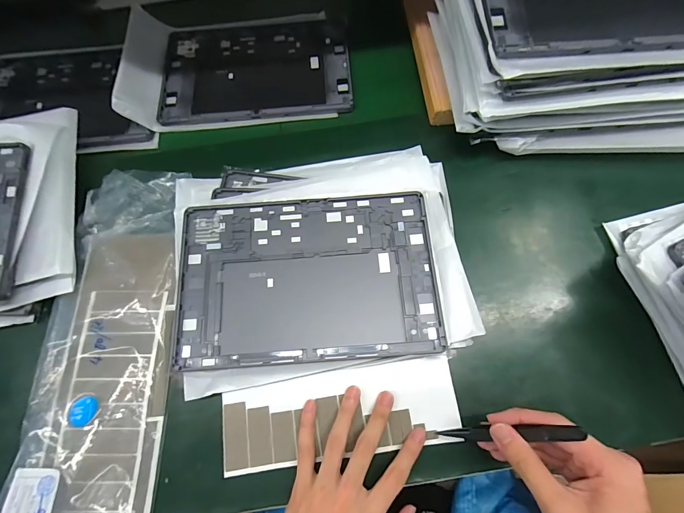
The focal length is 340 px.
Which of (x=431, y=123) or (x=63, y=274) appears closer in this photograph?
(x=63, y=274)

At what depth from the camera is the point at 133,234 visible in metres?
0.367

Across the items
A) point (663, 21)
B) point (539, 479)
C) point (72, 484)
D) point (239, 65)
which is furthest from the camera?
point (239, 65)

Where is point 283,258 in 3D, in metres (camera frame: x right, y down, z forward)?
(-0.060, 0.002, 0.346)

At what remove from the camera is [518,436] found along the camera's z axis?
9.90 inches

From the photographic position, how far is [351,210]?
14.20 inches

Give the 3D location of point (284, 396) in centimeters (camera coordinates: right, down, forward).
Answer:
(-5.5, 13.4, 32.2)

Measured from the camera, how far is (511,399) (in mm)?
317

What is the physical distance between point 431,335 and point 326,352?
0.100 metres

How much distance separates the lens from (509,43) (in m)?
0.314

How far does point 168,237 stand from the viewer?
364 millimetres

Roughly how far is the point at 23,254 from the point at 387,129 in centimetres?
41.5

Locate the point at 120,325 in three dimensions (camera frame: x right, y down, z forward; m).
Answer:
(-0.220, 0.068, 0.333)

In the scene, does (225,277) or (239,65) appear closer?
(225,277)

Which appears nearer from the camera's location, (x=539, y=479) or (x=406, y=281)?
(x=539, y=479)

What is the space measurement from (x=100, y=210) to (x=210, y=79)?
0.228 meters

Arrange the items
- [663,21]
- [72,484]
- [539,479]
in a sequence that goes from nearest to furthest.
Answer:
1. [539,479]
2. [72,484]
3. [663,21]

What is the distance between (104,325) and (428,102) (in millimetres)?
439

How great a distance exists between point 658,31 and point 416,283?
0.333m

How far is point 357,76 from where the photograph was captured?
454 millimetres

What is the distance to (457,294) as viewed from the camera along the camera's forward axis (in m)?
0.329

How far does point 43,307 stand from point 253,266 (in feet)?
0.747

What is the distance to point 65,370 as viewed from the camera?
331 mm
